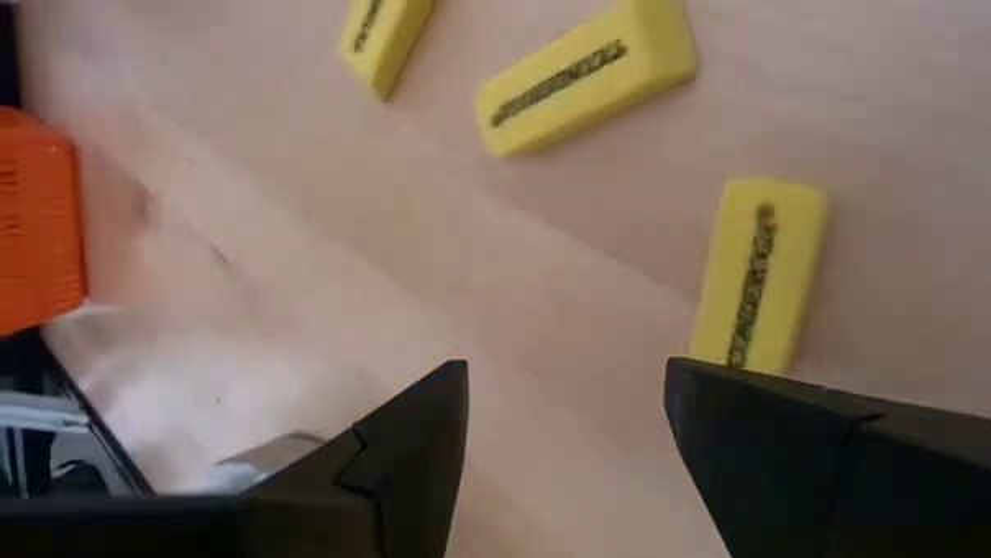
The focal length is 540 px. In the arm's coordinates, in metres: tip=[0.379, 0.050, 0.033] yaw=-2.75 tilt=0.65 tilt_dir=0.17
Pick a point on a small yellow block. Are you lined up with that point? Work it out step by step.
Small yellow block: pixel (625, 56)
Where the gripper would land if lowered straight down: (656, 333)
Offset right in the picture ≈ -0.009 m
Offset up in the picture ≈ 0.068 m
Picture right, in the arm's axes = (cos(yaw), sin(yaw)) = (cos(-2.75), sin(-2.75)) = (-0.924, -0.382)
Picture up, in the arm's axes = (-sin(yaw), cos(yaw)) = (0.382, -0.924)
Move = offset right × picture right + offset up × picture up = -0.009 × (-0.924, -0.382) + 0.068 × (0.382, -0.924) = (0.034, -0.059) m
New position = tip + move = (0.379, 0.050) + (0.034, -0.059) = (0.413, -0.009) m
Length of the move = √(0.034² + (-0.059)²) = 0.068 m
Lined up (within 0.02 m)? 0.068 ≥ 0.02, so no
